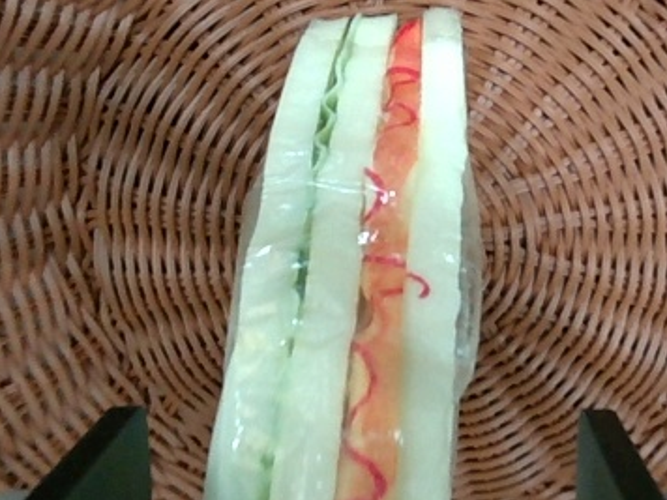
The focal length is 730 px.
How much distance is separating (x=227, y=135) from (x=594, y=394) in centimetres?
15.2

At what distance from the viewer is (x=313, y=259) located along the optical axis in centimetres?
16.6

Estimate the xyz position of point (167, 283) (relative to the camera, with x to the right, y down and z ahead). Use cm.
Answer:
(-5.5, 1.1, 25.8)

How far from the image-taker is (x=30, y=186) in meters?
0.240

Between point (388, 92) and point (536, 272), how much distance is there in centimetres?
8.8

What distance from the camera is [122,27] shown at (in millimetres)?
233

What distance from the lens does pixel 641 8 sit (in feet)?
0.699

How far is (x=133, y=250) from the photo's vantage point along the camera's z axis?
25.6 centimetres

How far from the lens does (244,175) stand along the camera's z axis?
0.792 ft

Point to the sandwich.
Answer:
(353, 328)

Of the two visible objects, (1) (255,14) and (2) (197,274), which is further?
(2) (197,274)

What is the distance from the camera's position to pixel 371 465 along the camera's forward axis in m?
0.146

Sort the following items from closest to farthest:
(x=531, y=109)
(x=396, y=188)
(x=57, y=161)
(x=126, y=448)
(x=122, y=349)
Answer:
(x=126, y=448)
(x=396, y=188)
(x=531, y=109)
(x=57, y=161)
(x=122, y=349)

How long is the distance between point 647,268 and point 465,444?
0.088m

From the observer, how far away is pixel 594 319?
23.7cm

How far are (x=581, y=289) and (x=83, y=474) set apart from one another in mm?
163

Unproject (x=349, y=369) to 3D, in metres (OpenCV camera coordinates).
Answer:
(0.004, 0.024, 0.153)

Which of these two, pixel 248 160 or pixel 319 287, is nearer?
pixel 319 287
